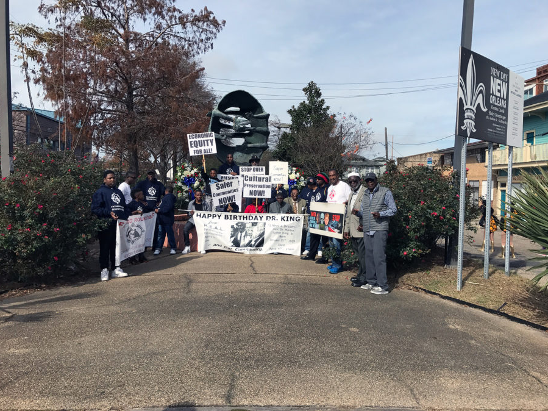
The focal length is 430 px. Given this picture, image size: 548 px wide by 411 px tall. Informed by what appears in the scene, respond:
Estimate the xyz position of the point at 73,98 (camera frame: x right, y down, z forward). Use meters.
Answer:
(-7.63, -4.07, 16.43)

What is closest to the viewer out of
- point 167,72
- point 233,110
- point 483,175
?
point 233,110

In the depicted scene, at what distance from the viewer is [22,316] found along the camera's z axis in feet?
17.9

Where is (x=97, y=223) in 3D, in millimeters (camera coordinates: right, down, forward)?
(-2945, 300, 7217)

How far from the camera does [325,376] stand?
151 inches

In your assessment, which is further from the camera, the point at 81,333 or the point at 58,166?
the point at 58,166

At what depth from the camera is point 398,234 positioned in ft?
25.2

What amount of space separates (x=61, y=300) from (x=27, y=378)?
8.58 feet

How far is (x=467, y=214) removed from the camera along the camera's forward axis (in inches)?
324

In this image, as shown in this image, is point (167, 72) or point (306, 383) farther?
point (167, 72)

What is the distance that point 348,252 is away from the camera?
8009 mm

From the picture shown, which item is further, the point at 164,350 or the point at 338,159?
the point at 338,159

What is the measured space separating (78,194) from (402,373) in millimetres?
5974

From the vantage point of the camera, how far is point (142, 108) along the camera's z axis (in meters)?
18.7

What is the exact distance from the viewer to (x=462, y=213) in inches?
277

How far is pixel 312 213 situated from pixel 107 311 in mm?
4754

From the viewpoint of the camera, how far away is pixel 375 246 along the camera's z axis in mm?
6868

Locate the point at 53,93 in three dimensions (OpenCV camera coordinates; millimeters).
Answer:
(-7701, -3905, 15065)

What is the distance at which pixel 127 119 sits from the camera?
59.6 ft

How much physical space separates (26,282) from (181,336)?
3.70 meters

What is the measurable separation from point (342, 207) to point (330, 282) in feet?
4.79

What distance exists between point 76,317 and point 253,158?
24.3 ft

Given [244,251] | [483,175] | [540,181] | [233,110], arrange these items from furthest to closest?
[483,175] > [233,110] > [244,251] > [540,181]
